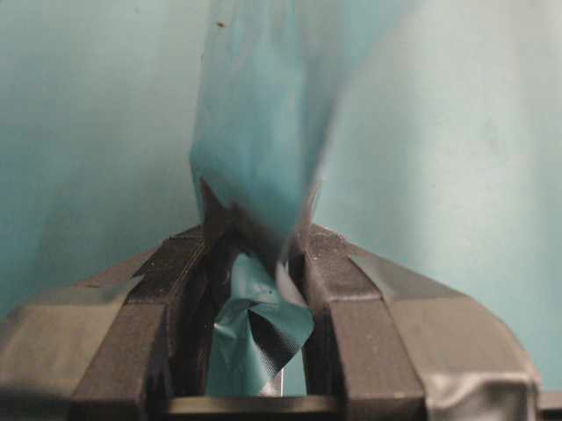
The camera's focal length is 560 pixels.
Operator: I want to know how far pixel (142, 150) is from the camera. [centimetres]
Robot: 17.4
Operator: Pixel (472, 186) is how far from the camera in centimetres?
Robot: 17.4
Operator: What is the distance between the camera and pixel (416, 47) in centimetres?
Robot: 19.9
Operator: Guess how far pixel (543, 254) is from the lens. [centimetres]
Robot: 16.5
